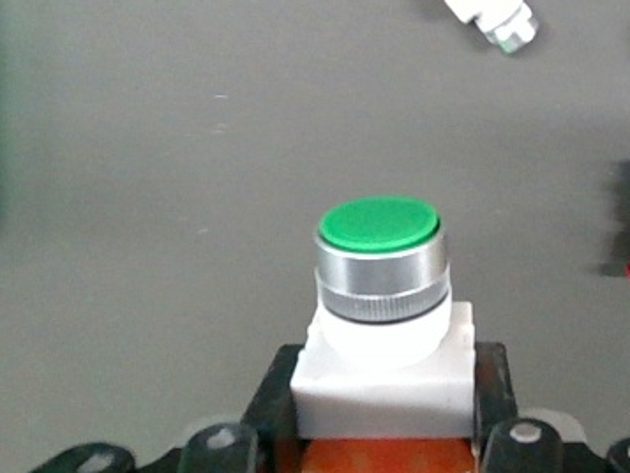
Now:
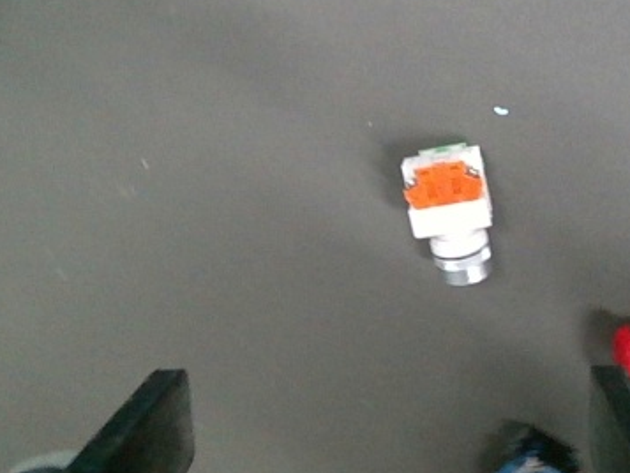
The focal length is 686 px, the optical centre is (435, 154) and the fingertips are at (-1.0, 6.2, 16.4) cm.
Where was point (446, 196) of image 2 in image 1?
out of view
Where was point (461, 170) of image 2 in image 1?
out of view
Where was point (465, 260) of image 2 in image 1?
[511, 22]
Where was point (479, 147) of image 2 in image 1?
out of view
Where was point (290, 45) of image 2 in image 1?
out of view
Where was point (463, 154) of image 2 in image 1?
out of view
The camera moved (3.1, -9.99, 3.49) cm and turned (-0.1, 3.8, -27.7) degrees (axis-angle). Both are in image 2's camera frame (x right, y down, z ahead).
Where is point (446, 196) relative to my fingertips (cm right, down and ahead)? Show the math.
In image 1: out of view, so can't triangulate
Depth ≈ 31.4 cm
Right of the camera = (x − centre x) × depth / focal length = (446 − 435) × 31.4 / 686 = 0.5 cm
Down from the camera = (y − centre y) × depth / focal length = (196 − 154) × 31.4 / 686 = 1.9 cm
Offset = (right, down, depth) − fingertips = (0.5, 1.9, 31.4) − (-1.0, 6.2, 16.4) = (1.5, -4.3, 15.0) cm
Would the fingertips close on that exact spot? no
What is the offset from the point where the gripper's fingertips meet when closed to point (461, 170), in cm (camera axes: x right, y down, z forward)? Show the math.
In image 1: out of view, so can't triangulate
Depth ≈ 31.1 cm
Right of the camera = (x − centre x) × depth / focal length = (461 − 435) × 31.1 / 686 = 1.2 cm
Down from the camera = (y − centre y) × depth / focal length = (170 − 154) × 31.1 / 686 = 0.7 cm
Offset = (right, down, depth) − fingertips = (1.2, 0.7, 31.1) − (-1.0, 6.2, 16.4) = (2.2, -5.5, 14.7) cm
Would the fingertips close on that exact spot? no
